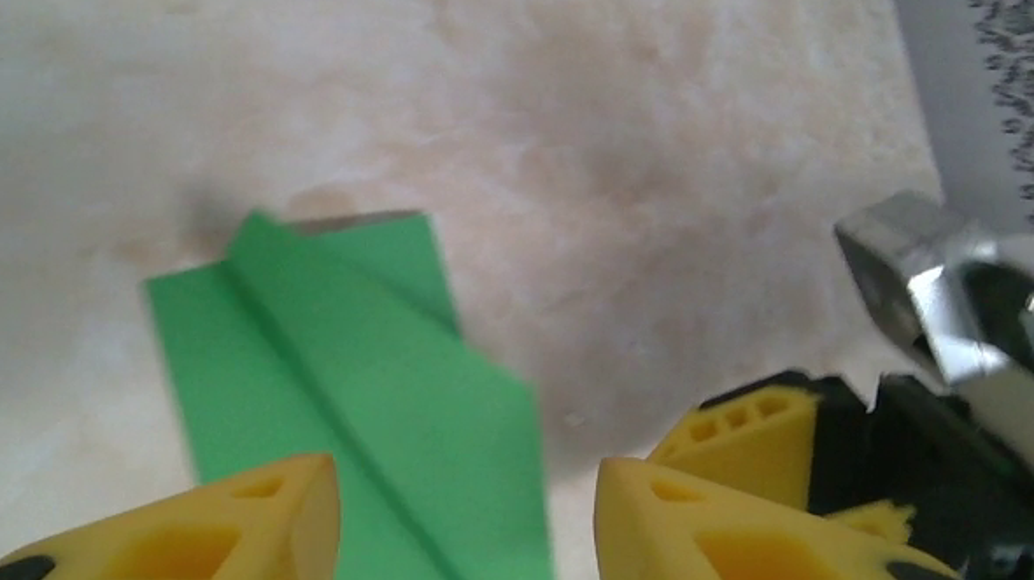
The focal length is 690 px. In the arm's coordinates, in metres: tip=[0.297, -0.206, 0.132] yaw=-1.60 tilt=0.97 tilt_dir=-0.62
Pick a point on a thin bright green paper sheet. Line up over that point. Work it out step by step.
Thin bright green paper sheet: pixel (307, 346)
Spot straight below the gripper: (186, 468)
Offset right in the picture ≈ 0.025 m
Offset up in the picture ≈ 0.034 m
Picture right, in the arm's axes = (cos(yaw), sin(yaw)) = (cos(-1.60), sin(-1.60)) = (-0.029, -1.000)
Picture up, in the arm's axes = (-sin(yaw), cos(yaw)) = (1.000, -0.029)
Move = offset right × picture right + offset up × picture up = 0.025 × (-0.029, -1.000) + 0.034 × (1.000, -0.029) = (0.033, -0.026) m
New position = tip + move = (0.297, -0.206) + (0.033, -0.026) = (0.330, -0.232) m
Length of the move = √(0.033² + (-0.026)²) = 0.042 m
Lined up before moving (within 0.02 m)? 0.042 ≥ 0.02, so no
